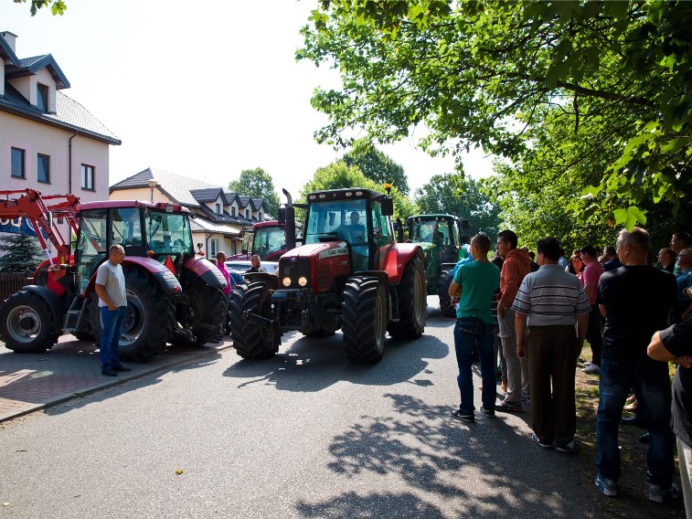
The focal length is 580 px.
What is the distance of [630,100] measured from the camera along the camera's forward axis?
22.2ft

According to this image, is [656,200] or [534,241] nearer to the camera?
[656,200]

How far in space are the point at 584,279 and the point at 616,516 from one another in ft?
15.9

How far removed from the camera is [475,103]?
29.4 ft

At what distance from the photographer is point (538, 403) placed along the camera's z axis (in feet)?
17.1

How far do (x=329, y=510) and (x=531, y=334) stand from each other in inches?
96.5

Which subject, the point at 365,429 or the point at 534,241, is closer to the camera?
the point at 365,429

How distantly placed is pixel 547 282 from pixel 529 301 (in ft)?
0.71

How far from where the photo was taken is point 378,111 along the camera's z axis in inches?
409

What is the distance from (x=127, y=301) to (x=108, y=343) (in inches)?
41.4

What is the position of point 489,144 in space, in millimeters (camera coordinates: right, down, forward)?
(2197, -1758, 9009)

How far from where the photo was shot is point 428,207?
76.1 metres

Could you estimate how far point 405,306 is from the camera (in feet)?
35.5

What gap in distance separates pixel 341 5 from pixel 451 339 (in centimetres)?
674

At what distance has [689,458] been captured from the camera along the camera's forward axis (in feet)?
8.92

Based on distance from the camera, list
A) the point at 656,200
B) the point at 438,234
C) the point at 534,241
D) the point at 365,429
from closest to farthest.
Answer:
the point at 656,200 < the point at 365,429 < the point at 438,234 < the point at 534,241

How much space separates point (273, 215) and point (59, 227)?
45.1m

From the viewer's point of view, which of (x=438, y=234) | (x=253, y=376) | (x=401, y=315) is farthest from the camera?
(x=438, y=234)

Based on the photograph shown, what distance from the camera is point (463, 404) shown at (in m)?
6.05

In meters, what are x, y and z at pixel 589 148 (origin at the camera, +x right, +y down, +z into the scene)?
(4.29, -1.96, 10.43)

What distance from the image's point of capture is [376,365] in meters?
8.83

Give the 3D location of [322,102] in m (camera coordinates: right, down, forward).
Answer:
(-0.47, -3.08, 11.45)

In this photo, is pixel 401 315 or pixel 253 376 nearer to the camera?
pixel 253 376
